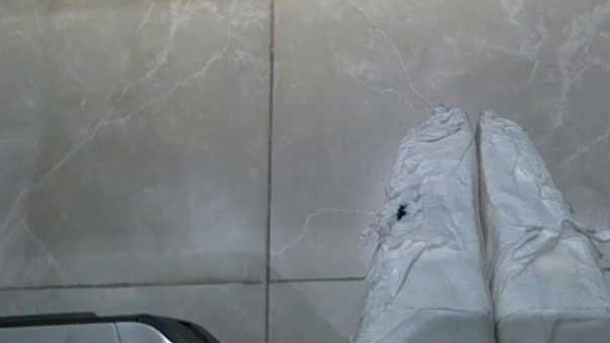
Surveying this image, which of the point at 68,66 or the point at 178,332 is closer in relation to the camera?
the point at 178,332

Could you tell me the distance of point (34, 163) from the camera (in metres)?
0.800

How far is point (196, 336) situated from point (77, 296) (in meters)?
0.289

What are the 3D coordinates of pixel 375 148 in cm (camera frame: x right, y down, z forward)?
(7.8, -2.5, 71.1)

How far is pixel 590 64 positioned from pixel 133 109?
0.513 m

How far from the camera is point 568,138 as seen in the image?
66.1 centimetres

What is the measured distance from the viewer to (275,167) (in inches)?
28.86

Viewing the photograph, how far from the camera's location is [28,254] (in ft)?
2.545

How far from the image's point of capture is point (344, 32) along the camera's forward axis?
750 millimetres

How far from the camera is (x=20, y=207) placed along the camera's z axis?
0.791 m

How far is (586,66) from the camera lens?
67.3cm

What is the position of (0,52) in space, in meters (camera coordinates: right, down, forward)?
(-0.352, -0.141, 0.844)

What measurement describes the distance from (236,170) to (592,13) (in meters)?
0.429

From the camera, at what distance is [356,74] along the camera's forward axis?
73.5 cm

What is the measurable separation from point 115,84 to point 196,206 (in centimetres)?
17.9

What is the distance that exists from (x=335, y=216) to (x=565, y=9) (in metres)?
0.342

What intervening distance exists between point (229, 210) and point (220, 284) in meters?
0.079

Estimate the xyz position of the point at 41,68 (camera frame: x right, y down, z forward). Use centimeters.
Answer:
(-30.1, -12.0, 82.7)

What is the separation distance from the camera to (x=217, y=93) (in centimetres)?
76.9

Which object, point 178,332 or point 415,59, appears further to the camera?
point 415,59
